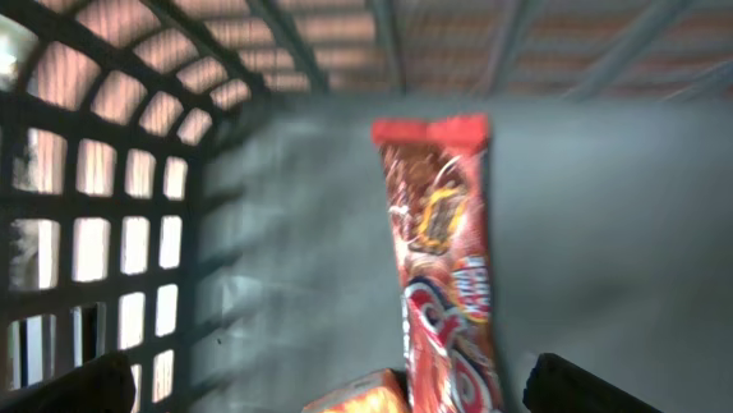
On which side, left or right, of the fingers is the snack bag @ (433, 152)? right
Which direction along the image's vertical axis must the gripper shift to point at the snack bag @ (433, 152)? up
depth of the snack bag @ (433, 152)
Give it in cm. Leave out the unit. 18.1
